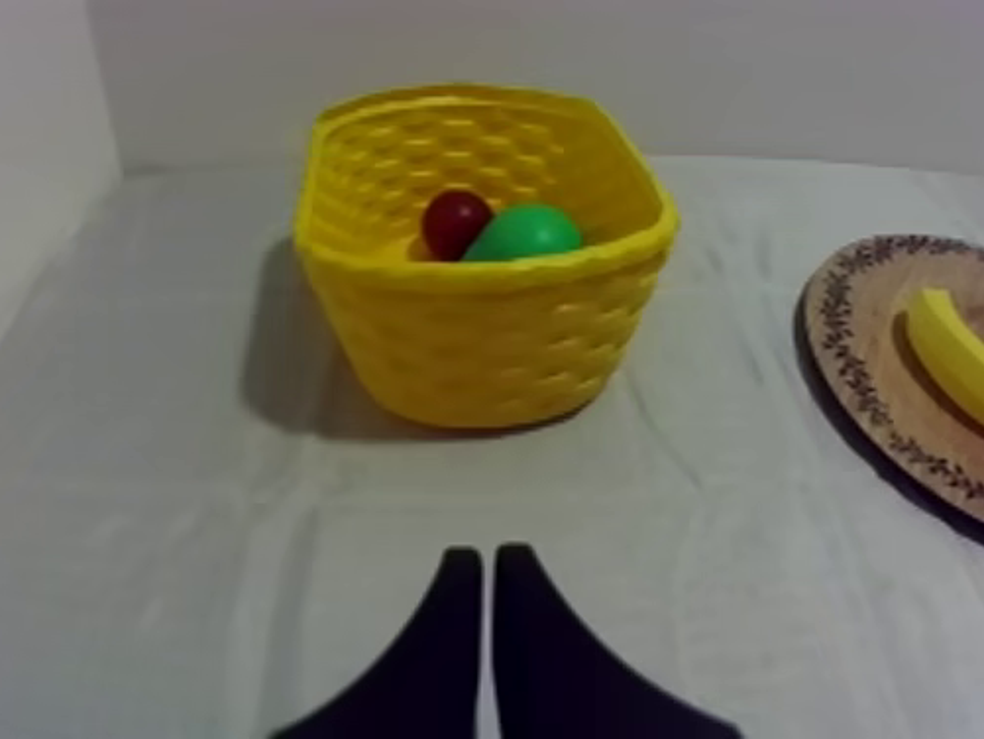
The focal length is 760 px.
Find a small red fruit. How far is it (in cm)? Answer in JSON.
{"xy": [454, 219], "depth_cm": 48.1}
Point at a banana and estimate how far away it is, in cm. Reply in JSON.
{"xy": [979, 370], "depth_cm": 36.2}
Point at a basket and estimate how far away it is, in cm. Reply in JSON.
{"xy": [478, 335], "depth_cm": 33.5}
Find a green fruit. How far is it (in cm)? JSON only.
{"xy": [521, 234], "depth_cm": 42.0}
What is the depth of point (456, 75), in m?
0.632
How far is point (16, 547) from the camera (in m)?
0.341
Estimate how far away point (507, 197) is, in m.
0.525
